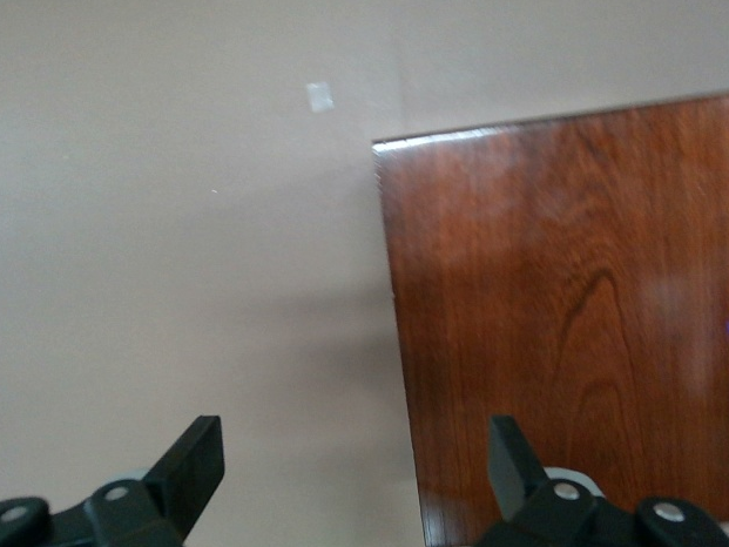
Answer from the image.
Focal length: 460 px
Determine whether the spot seen at (552, 318) is positioned at a distance of less than 800 millimeters from the camera. (yes/no)
Yes.
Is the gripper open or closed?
Open
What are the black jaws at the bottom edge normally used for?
They are used for gripping and holding objects.
Is the spot at pixel (190, 474) at less than 54 millimeters from the camera? (yes/no)
No.
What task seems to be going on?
Unclear; nothing is being handled
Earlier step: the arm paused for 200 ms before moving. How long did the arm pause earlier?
200 ms
